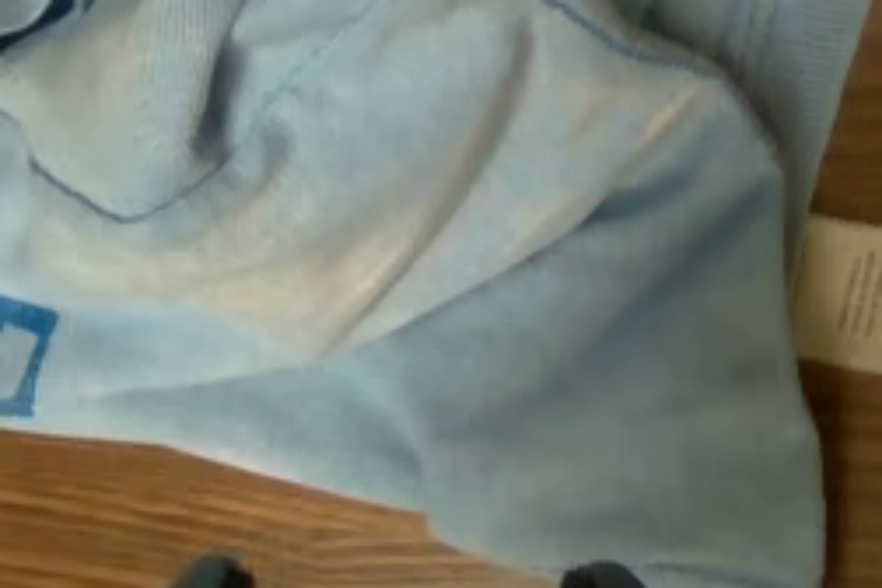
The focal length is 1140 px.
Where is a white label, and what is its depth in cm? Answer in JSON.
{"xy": [869, 281], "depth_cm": 19.9}
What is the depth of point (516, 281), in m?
0.200
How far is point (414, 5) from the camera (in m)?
0.180
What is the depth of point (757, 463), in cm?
19.6
